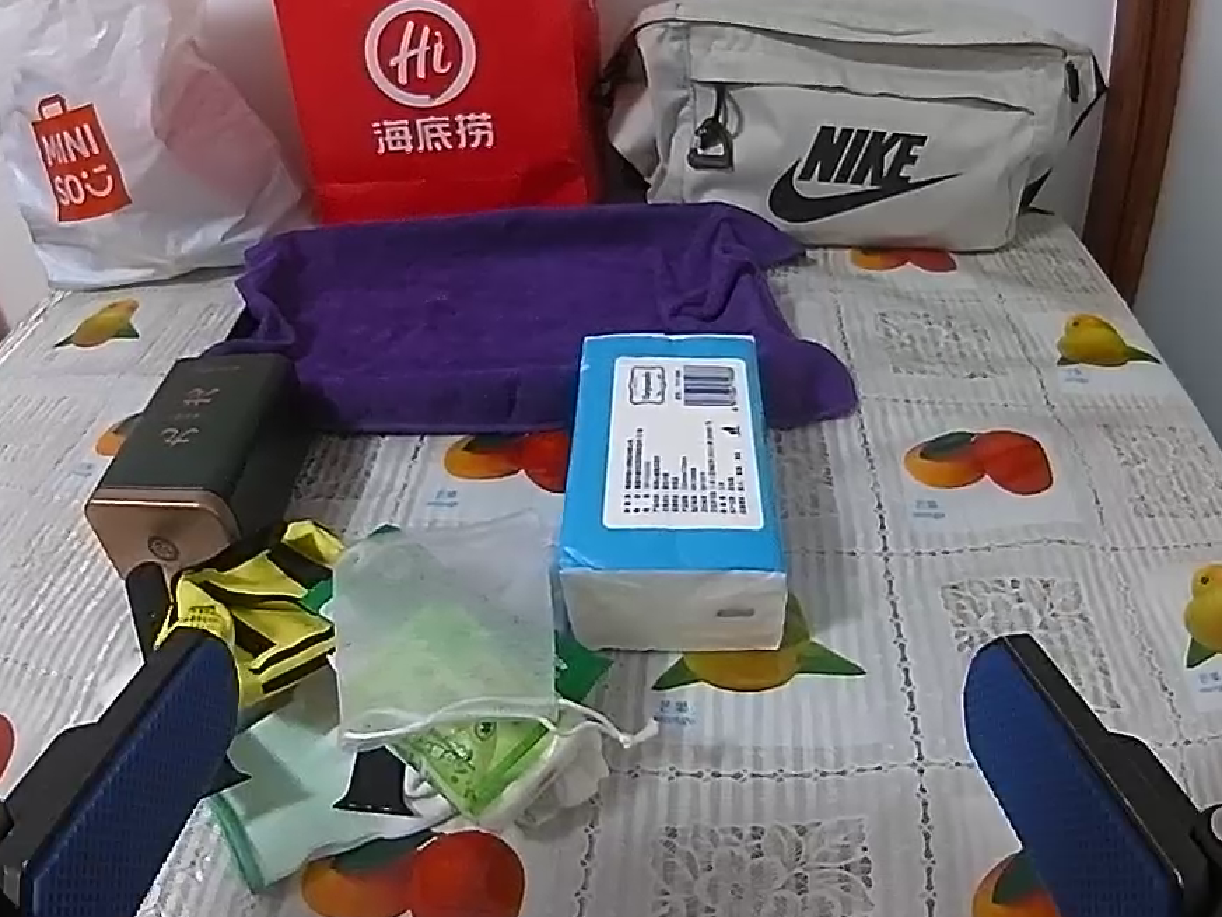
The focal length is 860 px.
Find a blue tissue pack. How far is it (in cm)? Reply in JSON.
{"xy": [666, 552], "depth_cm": 32.9}
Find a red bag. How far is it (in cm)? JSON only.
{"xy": [441, 34], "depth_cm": 58.1}
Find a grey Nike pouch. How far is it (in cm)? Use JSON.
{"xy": [861, 122], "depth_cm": 58.1}
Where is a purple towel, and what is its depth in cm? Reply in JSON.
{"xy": [457, 325], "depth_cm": 56.8}
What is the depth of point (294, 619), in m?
0.34
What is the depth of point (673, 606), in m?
0.34
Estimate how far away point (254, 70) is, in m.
0.72
